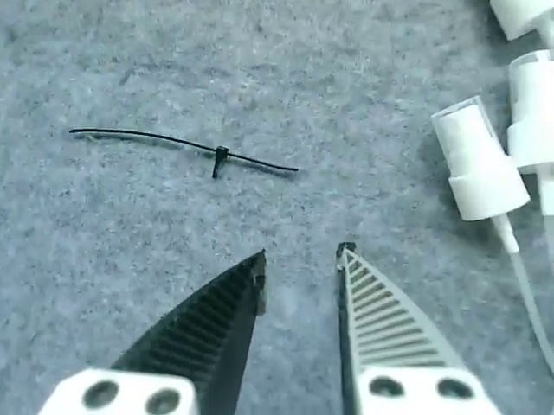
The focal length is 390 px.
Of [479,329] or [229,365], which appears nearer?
[229,365]

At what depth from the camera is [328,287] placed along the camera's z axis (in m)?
0.160

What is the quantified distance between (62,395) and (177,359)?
0.023 meters

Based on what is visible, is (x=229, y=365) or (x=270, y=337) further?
(x=270, y=337)

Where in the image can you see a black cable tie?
[217,156]

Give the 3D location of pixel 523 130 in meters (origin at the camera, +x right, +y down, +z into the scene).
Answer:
(0.087, -0.027, 0.139)

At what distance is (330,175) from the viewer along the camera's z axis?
0.164 metres

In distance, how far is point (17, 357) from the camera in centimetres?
18.3

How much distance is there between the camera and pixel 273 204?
0.550 feet

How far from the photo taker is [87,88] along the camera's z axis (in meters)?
0.189

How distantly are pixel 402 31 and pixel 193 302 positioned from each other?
13.7 centimetres

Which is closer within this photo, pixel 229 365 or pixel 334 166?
pixel 229 365

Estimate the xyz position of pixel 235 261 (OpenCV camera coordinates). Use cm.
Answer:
(-1.8, 2.4, 16.9)

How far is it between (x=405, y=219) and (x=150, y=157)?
116 millimetres

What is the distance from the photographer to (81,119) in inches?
7.40

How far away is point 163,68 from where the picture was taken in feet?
0.599

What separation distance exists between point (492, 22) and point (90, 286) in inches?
8.12

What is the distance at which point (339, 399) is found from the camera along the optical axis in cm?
15.6
